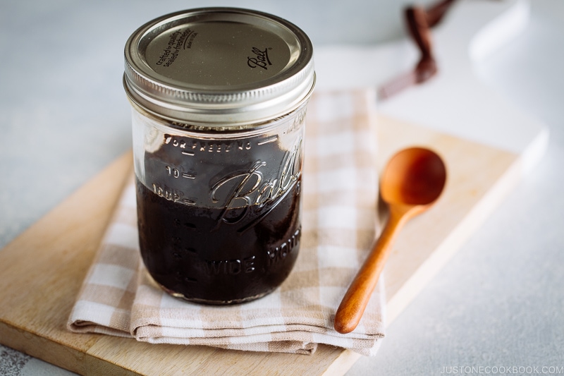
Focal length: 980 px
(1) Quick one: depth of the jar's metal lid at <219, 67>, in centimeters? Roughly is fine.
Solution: 46 cm
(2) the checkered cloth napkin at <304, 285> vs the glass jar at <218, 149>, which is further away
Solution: the checkered cloth napkin
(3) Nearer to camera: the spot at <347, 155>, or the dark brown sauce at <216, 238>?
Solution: the dark brown sauce at <216, 238>
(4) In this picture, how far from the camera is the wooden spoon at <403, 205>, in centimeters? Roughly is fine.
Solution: 57 cm
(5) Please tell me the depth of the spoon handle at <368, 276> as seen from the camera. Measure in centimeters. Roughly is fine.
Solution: 50 cm
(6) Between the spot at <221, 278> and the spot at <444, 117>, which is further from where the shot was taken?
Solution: the spot at <444, 117>
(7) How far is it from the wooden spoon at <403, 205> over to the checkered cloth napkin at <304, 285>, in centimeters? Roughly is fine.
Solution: 9 cm
